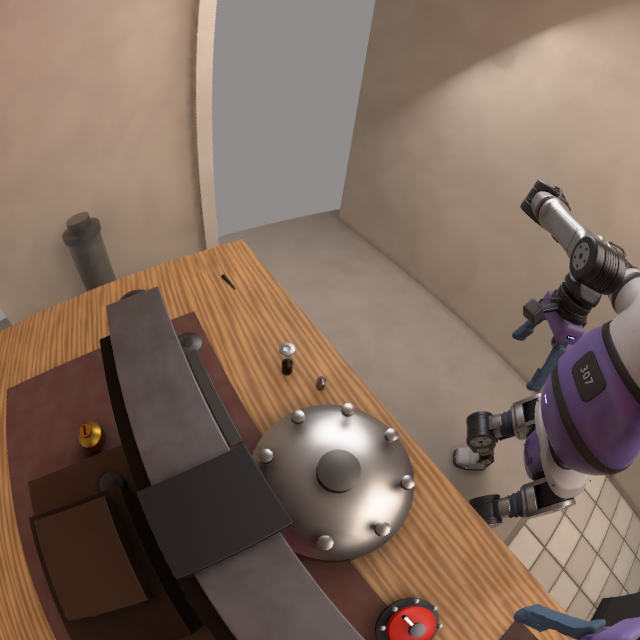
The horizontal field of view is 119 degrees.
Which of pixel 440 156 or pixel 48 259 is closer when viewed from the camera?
pixel 48 259

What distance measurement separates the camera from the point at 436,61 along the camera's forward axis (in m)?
1.322

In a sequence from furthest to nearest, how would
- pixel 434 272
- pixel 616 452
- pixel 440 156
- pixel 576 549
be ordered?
pixel 434 272 > pixel 440 156 > pixel 576 549 > pixel 616 452

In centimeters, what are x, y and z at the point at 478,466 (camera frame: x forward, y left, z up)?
(123.4, -76.9, -71.1)

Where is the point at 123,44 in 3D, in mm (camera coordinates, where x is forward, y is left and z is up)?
(738, 847, 1188)

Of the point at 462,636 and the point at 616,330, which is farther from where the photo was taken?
the point at 616,330

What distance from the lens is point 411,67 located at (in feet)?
4.846

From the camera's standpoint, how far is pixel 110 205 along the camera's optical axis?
1.237 m

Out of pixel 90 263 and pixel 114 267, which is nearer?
pixel 90 263

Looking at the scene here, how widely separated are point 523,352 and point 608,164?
1.234 meters

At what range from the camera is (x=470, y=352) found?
1.815 m

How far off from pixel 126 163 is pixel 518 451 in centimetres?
253.3

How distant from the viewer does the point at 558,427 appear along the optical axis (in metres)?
0.583

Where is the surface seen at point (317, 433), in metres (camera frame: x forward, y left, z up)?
(0.504, 0.004, -0.196)

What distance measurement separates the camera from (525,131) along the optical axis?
1139mm

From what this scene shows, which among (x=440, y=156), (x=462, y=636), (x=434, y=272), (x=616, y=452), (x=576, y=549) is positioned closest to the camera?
(x=462, y=636)

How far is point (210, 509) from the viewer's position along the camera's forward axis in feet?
0.728

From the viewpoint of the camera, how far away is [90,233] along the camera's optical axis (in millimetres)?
1047

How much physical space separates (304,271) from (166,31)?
1.755 m

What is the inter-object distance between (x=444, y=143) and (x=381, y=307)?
45.72 inches

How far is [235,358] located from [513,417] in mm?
1009

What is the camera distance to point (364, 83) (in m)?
1.840

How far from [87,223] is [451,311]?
2.258 m
